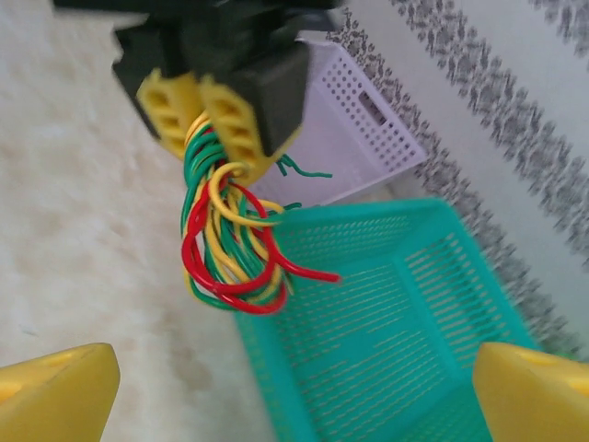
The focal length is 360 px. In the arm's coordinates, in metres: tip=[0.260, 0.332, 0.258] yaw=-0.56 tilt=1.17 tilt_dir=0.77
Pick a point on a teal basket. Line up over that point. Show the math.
Teal basket: pixel (386, 368)
Where the gripper would land: below the picture
Offset right in the picture ≈ 0.265 m
Offset up in the picture ≈ 0.097 m
Picture right, in the arm's axes = (cos(yaw), sin(yaw)) = (cos(-0.56), sin(-0.56)) = (0.847, -0.531)
Picture up, in the arm's axes = (-sin(yaw), cos(yaw)) = (0.531, 0.847)
Move = offset right · picture right + offset up · picture up = 0.265 · (0.847, -0.531) + 0.097 · (0.531, 0.847) = (0.276, -0.059) m
Goal = tip + move = (0.260, 0.332) + (0.276, -0.059) = (0.536, 0.273) m
Distance to move = √(0.276² + (-0.059)²) = 0.282 m
Lined up before moving (within 0.02 m)? 0.282 ≥ 0.02, so no
